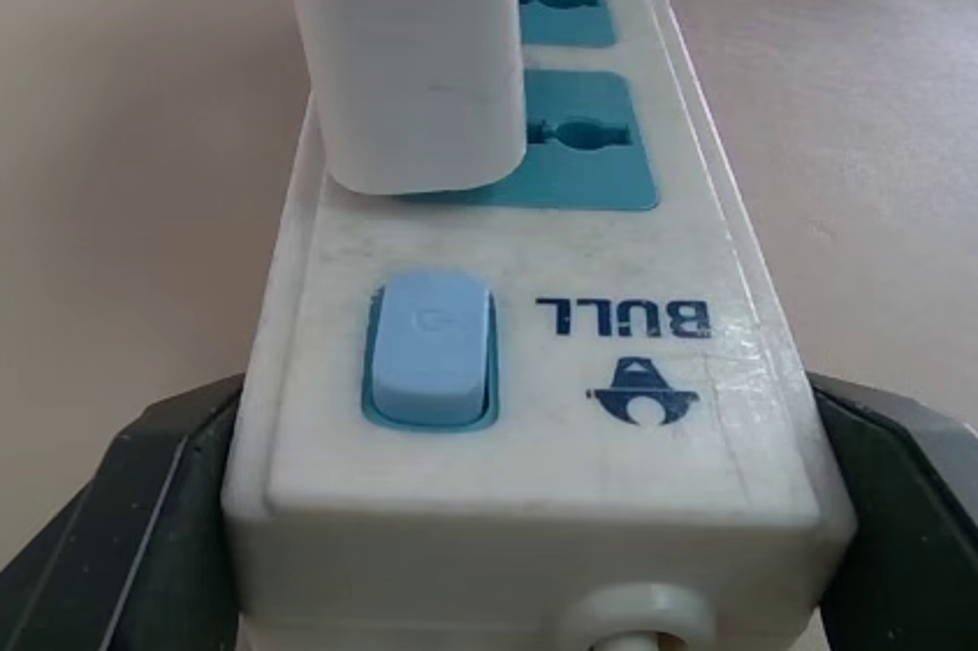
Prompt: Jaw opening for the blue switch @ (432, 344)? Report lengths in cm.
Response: 1.2 cm.

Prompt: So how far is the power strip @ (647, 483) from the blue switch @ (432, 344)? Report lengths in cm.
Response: 2.4 cm.

